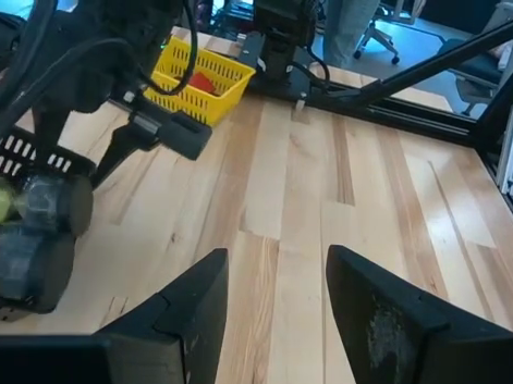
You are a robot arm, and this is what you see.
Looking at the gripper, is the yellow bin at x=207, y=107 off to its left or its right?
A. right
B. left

B

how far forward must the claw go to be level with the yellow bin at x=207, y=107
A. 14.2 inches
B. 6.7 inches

A

